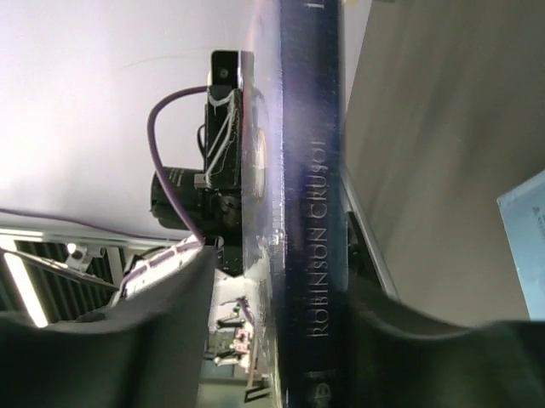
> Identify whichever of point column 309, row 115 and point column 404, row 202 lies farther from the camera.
point column 404, row 202
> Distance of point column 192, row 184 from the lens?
approximately 33 cm
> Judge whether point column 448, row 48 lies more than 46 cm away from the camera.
no
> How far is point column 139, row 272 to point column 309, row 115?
approximately 47 cm
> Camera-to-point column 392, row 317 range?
approximately 7 cm
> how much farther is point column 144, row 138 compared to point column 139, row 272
approximately 20 cm
